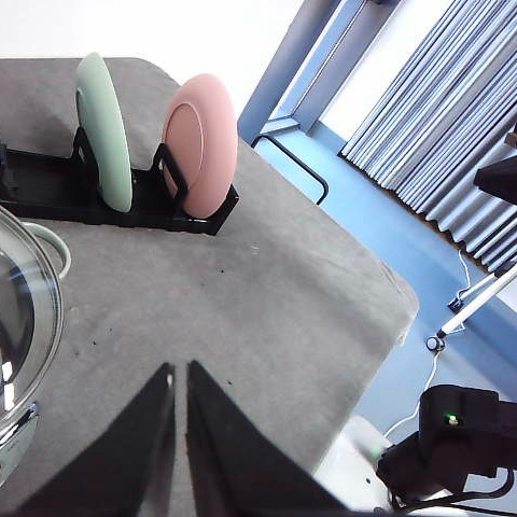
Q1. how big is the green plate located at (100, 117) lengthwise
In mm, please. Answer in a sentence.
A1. From one end to the other, the green plate located at (100, 117) is roughly 196 millimeters.

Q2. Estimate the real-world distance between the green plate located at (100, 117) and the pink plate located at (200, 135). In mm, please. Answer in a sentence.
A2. The distance from the green plate located at (100, 117) to the pink plate located at (200, 135) is 144 millimeters.

